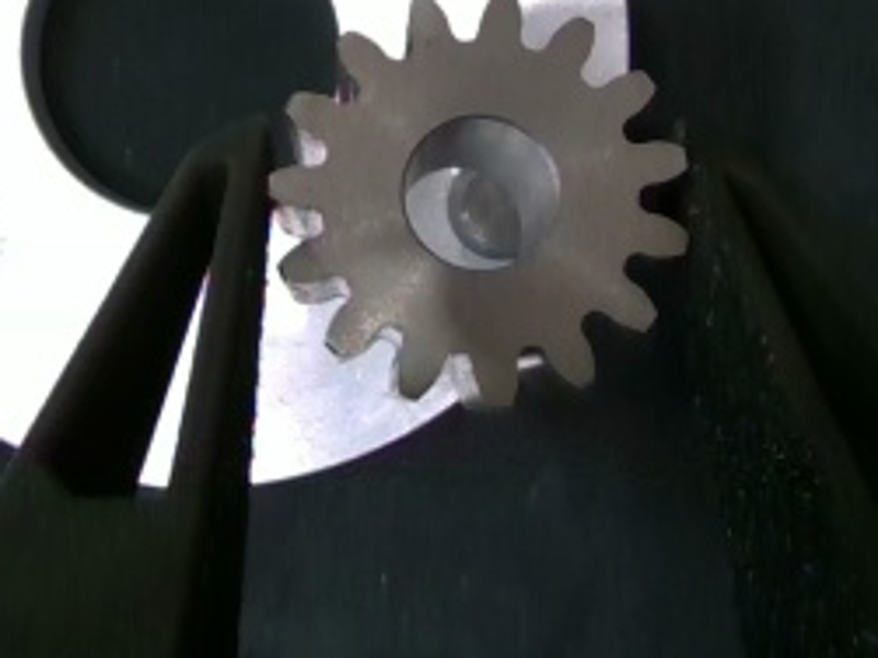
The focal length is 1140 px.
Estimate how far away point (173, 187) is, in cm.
10.3
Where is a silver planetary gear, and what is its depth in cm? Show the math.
Pixel: (459, 194)
Endpoints: (477, 33), (477, 397)
Size in the image = 397 - 33 = 364 px
True size ≈ 3.7 cm
Distance = focal length * true size / size in the image = 1140 * 3.7 / 364 = 11.6 cm
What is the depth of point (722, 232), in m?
0.102
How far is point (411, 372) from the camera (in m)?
0.113
